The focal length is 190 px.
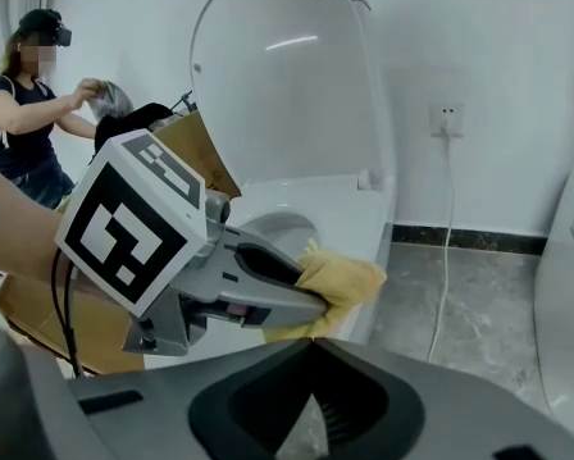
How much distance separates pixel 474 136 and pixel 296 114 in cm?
44.3

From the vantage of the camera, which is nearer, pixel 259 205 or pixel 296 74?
pixel 296 74

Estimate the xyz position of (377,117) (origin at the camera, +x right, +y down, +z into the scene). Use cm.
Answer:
(12.2, -16.1, 23.6)

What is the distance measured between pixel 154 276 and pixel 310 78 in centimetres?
31.1

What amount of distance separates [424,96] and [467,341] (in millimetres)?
645

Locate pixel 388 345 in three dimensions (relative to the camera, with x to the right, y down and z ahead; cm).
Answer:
(27.8, 32.1, 43.8)

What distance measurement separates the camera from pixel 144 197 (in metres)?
0.072

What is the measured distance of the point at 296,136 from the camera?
0.327 meters

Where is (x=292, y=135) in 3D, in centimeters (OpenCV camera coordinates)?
(0.8, -16.8, 32.9)

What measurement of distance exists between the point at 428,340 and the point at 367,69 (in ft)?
2.031

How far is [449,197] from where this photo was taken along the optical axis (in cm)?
46.5

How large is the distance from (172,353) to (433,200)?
68.7cm

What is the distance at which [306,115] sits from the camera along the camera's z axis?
0.293 metres

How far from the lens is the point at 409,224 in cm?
59.8

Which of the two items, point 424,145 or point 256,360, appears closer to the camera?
point 256,360

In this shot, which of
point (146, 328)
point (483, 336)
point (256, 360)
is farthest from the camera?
point (483, 336)

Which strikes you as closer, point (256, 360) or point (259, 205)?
point (256, 360)

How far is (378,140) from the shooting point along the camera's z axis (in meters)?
0.255

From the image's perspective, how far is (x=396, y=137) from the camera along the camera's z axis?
44.5 cm

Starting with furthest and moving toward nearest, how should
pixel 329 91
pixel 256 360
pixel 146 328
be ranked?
pixel 329 91 > pixel 146 328 > pixel 256 360

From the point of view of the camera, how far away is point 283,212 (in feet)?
1.208

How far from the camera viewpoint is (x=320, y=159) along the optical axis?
333 mm

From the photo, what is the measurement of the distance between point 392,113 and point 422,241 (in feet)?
1.499
